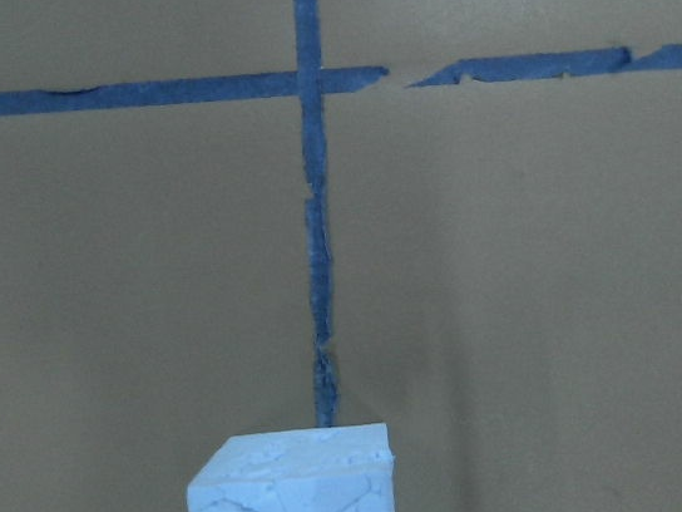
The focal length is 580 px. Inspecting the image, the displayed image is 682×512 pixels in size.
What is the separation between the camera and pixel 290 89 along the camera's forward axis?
0.770 ft

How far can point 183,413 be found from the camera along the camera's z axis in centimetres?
23.1

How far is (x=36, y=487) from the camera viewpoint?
0.230m

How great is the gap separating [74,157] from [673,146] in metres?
0.240

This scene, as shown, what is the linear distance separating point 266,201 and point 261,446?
0.094m

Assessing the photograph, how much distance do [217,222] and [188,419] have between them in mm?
80

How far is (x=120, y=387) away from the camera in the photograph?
231mm

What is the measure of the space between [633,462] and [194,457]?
171 millimetres

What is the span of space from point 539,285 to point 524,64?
8.8 centimetres

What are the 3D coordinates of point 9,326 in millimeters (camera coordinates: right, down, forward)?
(-136, 29, 233)

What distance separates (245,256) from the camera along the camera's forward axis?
23.3 centimetres

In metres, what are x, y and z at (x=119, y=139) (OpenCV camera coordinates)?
(-0.091, -0.048, 0.235)

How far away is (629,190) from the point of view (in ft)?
0.759

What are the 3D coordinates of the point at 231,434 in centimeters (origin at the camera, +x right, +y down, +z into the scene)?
(-4.4, 7.1, 23.1)

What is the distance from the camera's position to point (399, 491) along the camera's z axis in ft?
0.750

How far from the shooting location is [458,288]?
0.758ft

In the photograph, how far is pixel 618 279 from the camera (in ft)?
0.755
